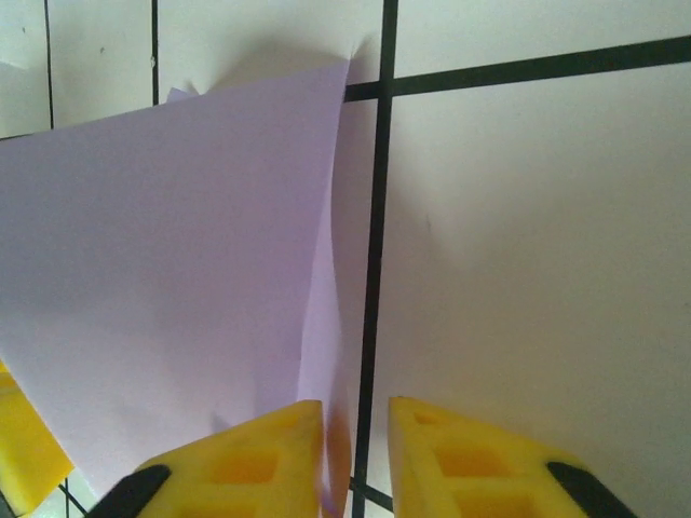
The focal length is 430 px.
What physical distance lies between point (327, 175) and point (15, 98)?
23.9 centimetres

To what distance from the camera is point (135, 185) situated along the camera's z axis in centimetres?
14.7

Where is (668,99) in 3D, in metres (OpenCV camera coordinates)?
(0.051, -0.026, 0.067)

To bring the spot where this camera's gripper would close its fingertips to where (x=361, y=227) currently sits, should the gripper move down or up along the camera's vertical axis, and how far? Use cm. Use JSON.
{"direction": "up", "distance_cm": 4.3}

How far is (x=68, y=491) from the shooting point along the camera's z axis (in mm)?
242

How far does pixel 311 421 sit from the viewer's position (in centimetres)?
7.8

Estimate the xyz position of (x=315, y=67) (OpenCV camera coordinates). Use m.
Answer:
(-0.008, -0.050, 0.109)

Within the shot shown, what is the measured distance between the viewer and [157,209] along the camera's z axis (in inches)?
5.66

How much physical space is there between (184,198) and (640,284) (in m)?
0.124

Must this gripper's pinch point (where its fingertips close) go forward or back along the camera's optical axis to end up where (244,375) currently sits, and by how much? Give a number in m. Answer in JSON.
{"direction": "forward", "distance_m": 0.040}

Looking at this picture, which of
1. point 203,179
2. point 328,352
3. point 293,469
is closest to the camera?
point 293,469

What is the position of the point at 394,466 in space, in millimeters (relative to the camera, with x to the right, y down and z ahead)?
(9, 37, 78)

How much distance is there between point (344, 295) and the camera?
0.109m

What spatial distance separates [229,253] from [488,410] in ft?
0.278

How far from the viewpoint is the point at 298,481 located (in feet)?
0.197

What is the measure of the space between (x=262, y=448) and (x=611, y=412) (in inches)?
2.41

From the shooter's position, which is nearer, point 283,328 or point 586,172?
point 586,172

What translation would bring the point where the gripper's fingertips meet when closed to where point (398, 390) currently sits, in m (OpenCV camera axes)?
(0.011, -0.004, 0.009)

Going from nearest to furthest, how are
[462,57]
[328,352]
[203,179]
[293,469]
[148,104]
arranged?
[293,469] → [462,57] → [328,352] → [203,179] → [148,104]

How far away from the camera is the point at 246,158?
0.404 feet

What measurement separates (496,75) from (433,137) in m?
0.017

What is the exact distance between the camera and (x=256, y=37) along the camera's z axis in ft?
0.397

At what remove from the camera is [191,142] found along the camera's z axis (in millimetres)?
134

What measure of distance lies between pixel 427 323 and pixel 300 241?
0.135 ft

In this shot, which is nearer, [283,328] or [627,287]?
[627,287]

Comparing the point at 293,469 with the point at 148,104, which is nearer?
the point at 293,469

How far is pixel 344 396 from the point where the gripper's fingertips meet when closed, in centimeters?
1.8
